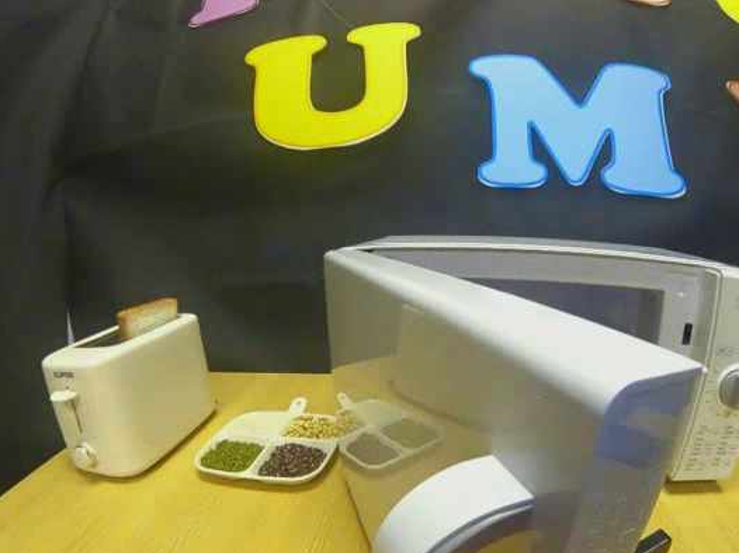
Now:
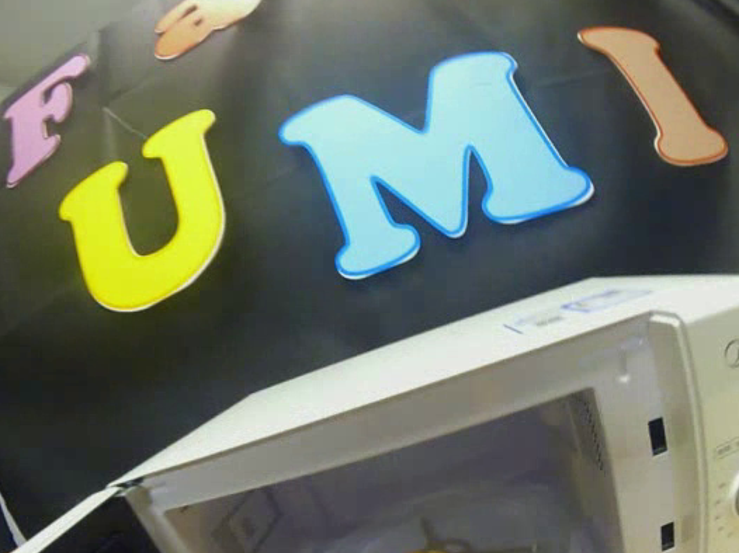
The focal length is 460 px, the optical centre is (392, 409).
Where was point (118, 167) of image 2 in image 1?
[317, 40]
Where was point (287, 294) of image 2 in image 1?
[428, 178]
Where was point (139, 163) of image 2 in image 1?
[339, 43]
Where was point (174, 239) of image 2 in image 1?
[355, 108]
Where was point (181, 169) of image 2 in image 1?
[379, 59]
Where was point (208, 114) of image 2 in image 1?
[415, 28]
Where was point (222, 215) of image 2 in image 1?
[403, 104]
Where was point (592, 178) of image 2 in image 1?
[687, 185]
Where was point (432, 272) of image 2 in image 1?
[547, 203]
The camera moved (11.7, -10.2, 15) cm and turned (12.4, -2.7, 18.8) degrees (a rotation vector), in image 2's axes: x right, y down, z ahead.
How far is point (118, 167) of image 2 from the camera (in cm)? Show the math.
Match in image 1: (317, 40)
Lens distortion: too large to triangulate
Estimated depth ≈ 54.3 cm
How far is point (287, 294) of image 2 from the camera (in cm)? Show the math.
Match in image 1: (428, 178)
Lens distortion: too large to triangulate
Estimated depth ≈ 58.2 cm
